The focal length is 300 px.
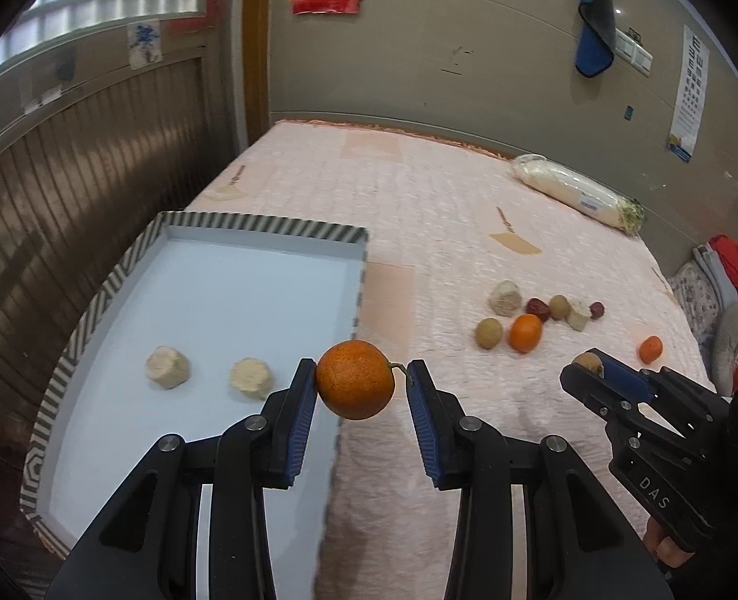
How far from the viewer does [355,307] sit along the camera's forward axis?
199 millimetres

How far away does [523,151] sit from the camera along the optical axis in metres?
0.67

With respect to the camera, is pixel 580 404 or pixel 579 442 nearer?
pixel 579 442

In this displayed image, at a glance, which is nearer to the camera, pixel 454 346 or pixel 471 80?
pixel 454 346

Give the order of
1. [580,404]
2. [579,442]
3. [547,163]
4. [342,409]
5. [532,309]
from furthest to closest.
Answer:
[547,163]
[532,309]
[580,404]
[579,442]
[342,409]

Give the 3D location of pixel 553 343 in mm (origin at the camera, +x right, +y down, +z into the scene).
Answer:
(178, 42, 243)

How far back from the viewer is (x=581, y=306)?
255 millimetres

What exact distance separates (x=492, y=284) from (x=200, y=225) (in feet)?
1.00

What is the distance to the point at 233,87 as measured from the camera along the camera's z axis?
1.646 ft

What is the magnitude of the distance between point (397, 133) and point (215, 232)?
454 millimetres

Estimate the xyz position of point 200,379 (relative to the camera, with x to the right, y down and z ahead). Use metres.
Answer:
(-0.121, 0.058, 0.183)

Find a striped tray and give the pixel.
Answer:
[250,224]

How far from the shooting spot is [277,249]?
0.27 meters

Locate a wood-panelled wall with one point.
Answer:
(77, 187)

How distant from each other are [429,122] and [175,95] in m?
0.60

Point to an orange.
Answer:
(355, 380)

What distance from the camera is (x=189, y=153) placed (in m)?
0.46

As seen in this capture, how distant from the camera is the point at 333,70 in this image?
1.868 feet

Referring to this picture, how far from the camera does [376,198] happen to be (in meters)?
0.36

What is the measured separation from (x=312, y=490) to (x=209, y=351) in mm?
126
